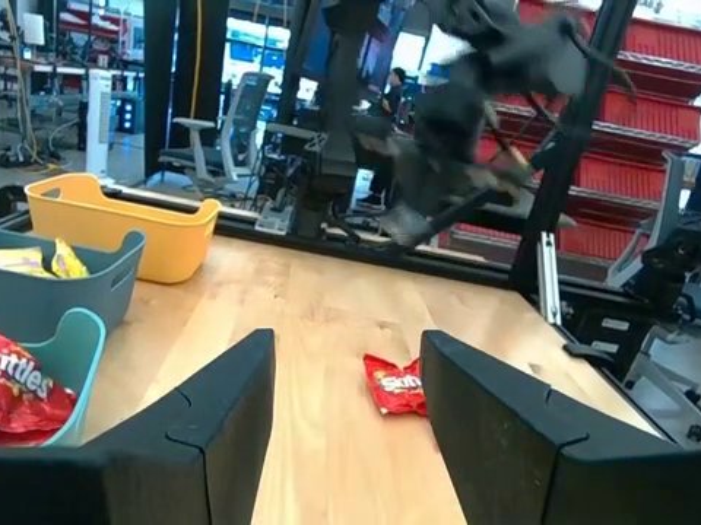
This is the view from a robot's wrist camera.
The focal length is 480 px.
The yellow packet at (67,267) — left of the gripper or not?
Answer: Yes.
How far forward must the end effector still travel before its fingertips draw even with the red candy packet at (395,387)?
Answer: Approximately 25.8 centimeters.
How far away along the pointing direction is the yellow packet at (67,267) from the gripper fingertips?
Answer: Approximately 28.7 centimeters.
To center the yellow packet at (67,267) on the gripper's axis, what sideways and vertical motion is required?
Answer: Left: 22.4 centimeters, down: 8.4 centimeters.
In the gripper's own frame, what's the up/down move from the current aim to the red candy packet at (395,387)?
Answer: Down: 18.5 centimeters.
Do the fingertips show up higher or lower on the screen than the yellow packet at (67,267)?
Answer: Lower.
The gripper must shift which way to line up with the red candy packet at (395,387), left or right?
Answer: Right.
